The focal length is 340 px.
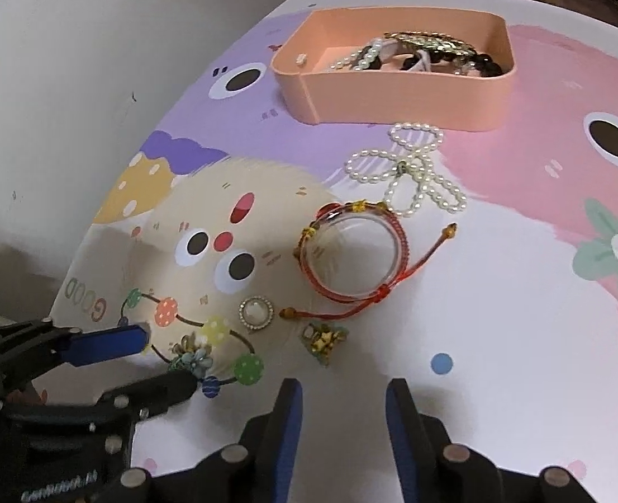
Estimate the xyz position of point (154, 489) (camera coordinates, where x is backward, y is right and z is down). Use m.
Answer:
(-0.059, -0.038, 0.052)

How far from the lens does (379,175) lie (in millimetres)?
204

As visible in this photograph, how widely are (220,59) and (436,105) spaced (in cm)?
30.9

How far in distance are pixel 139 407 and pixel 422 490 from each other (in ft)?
0.409

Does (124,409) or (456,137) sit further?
(456,137)

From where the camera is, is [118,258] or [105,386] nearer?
[105,386]

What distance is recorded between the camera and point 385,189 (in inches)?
7.90

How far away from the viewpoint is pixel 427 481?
2.39 inches

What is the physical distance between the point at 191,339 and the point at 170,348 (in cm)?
1.8

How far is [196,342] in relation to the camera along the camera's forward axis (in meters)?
0.190

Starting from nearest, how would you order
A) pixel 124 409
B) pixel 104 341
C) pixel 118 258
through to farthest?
pixel 124 409, pixel 104 341, pixel 118 258

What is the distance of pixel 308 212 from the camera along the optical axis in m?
0.209

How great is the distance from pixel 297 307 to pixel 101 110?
77.6 cm

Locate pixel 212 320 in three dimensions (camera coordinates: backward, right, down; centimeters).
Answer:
(-19.4, -5.8, 3.9)

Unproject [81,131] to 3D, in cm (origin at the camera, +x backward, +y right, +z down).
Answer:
(-62.5, -52.2, -29.2)

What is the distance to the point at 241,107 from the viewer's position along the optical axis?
0.297 metres

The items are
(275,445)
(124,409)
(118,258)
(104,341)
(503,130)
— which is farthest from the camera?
(118,258)

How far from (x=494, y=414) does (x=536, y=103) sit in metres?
0.227

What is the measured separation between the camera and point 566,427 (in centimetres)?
10.8

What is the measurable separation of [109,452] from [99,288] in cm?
19.0

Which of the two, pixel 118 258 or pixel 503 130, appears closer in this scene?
pixel 503 130

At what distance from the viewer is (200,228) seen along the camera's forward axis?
0.233 m

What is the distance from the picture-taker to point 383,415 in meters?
0.140
